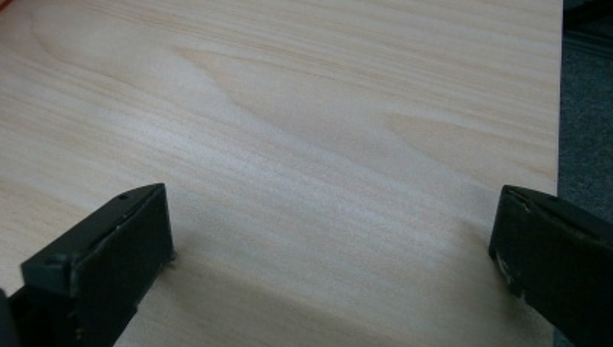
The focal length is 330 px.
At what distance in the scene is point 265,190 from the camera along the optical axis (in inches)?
4.10

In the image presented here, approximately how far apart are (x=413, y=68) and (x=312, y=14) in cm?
4.9

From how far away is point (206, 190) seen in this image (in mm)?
104

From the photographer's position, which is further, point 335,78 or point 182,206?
point 335,78

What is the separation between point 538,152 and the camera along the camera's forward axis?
111 millimetres

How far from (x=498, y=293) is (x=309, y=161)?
0.218 feet

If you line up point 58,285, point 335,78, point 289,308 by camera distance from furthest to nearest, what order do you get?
1. point 335,78
2. point 289,308
3. point 58,285

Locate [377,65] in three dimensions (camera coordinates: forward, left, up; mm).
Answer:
(126, -27, 41)

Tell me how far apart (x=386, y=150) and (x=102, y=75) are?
11.0 centimetres

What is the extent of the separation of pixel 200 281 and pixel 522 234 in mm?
83

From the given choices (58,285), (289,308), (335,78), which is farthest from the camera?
(335,78)

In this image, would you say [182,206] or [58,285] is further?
[182,206]

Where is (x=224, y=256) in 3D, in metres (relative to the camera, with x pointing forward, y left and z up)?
(0.095, 0.024, -0.024)

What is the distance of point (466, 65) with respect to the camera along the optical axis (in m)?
0.127

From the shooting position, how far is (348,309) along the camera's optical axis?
0.089 meters

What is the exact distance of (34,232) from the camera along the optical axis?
98mm

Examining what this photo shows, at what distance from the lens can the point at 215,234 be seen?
0.322ft

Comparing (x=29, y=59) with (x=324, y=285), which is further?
(x=29, y=59)

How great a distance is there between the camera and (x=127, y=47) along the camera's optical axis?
0.427 feet

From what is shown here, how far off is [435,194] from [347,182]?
28 millimetres

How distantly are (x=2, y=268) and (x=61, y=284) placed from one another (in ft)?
0.218

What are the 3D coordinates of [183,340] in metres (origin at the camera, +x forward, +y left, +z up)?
(0.086, 0.033, -0.044)

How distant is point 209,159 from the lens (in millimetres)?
109
